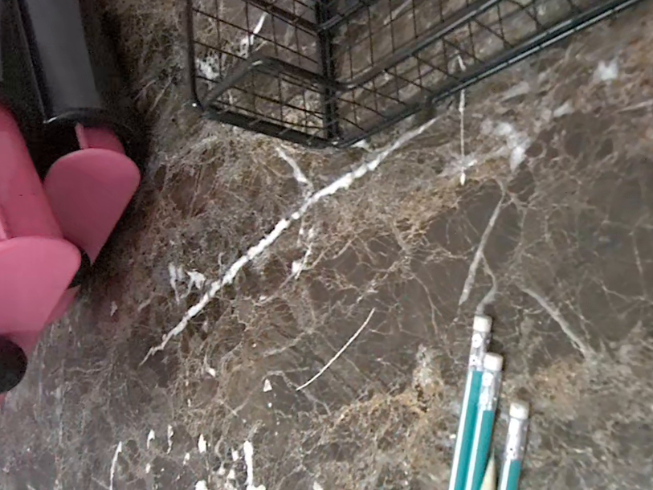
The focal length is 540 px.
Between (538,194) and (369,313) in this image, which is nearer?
(538,194)

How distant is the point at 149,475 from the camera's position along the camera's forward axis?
1.300 feet

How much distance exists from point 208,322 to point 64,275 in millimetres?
77

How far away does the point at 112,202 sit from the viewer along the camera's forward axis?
16.78 inches

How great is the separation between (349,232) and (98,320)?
0.275 meters

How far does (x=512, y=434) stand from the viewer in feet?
0.610

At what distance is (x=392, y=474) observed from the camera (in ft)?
0.778

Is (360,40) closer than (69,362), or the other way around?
(360,40)

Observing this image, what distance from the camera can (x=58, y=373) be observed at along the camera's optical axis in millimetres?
523

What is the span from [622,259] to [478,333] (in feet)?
0.203

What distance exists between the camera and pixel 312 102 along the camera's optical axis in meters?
0.301

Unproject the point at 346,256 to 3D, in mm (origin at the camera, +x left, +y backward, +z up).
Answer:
(-12, -272, -6)

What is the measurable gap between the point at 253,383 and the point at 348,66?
16.8cm

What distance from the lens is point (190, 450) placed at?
36.1 cm

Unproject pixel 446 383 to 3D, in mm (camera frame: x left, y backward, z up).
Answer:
(-50, -220, -54)

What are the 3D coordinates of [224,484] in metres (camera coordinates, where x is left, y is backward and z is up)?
(0.054, -0.331, -0.128)

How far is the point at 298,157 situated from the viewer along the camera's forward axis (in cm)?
30.6

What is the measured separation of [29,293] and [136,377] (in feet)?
0.319

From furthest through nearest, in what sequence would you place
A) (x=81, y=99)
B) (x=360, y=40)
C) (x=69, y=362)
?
1. (x=69, y=362)
2. (x=81, y=99)
3. (x=360, y=40)

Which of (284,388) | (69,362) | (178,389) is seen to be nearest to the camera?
(284,388)

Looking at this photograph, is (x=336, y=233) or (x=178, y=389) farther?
(x=178, y=389)

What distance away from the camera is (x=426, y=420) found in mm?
225

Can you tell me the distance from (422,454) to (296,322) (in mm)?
100
